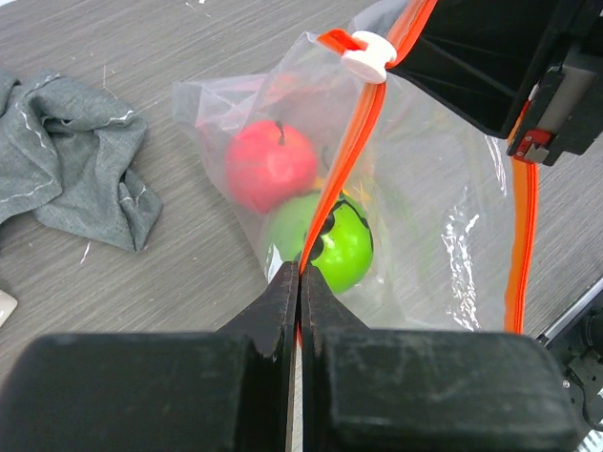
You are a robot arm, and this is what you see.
Find the depth of the spot at pixel x=63, y=200.
[1] 24.0 cm
[2] 38.2 cm
[3] 15.1 cm
[4] 9.5 cm
2
Checking: how far is the spot at pixel x=106, y=299 from my camera right now?
[1] 80.3 cm
[2] 38.4 cm
2
Camera-to-spot at pixel x=65, y=109 range?
[1] 51.7 cm
[2] 36.6 cm
2
Who's closer to the camera, the spot at pixel x=386, y=221 or the spot at pixel x=423, y=413?
[1] the spot at pixel x=386, y=221
[2] the spot at pixel x=423, y=413
2
Camera-to-spot at pixel x=23, y=132 range?
[1] 21.1 cm
[2] 35.0 cm
2
How far does the spot at pixel x=35, y=84 lie from the point of view of this shot?
[1] 9.2 cm
[2] 18.5 cm
[3] 75.2 cm
[4] 37.4 cm
4
How distant is the spot at pixel x=386, y=221 from the spot at pixel x=65, y=109?
[1] 65.4 cm
[2] 35.9 cm
[3] 119.1 cm
[4] 19.7 cm
2
